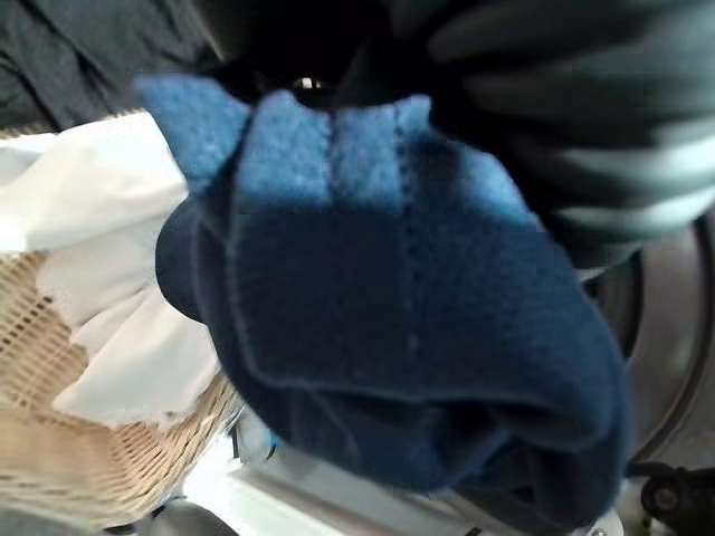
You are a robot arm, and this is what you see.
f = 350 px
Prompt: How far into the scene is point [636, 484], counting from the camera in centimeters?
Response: Around 16.2 centimeters.

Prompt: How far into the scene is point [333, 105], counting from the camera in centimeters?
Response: Around 6.0 centimeters.

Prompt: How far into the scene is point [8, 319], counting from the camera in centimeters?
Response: Around 24.7 centimeters.

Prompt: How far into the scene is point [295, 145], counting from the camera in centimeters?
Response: Around 5.3 centimeters.

